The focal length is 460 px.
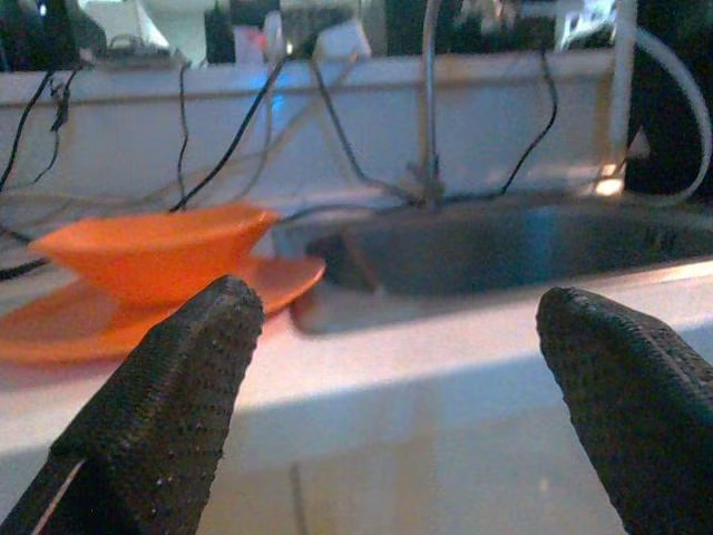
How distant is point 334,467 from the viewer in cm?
24.7

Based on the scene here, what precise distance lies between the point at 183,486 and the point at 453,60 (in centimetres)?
76.5

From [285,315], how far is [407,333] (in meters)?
0.095

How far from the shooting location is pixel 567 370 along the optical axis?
0.287ft

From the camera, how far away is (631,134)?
71.1 cm

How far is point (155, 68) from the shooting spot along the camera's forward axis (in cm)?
61.9

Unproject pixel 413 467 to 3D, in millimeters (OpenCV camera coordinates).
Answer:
(31, 117, 263)

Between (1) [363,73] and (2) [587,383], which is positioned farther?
(1) [363,73]

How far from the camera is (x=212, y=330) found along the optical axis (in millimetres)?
78

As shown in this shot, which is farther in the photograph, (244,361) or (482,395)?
(482,395)

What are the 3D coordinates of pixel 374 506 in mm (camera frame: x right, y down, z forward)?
(8, 142, 267)

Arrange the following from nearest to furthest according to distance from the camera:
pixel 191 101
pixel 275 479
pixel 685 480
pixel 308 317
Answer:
pixel 685 480, pixel 275 479, pixel 308 317, pixel 191 101

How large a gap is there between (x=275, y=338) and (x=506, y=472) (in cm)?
17.1

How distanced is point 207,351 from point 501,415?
0.223m

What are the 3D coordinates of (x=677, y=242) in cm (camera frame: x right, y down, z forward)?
(40.3, -3.4, 56.6)

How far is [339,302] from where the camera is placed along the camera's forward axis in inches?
14.00

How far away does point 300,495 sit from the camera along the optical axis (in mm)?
250

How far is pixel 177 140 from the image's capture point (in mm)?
662

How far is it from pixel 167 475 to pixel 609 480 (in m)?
0.070

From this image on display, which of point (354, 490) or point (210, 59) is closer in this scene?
point (354, 490)

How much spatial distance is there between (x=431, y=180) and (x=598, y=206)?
10.34 inches

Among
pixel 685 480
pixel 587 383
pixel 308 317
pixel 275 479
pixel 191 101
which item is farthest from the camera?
pixel 191 101

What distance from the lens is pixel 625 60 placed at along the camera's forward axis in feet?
2.324
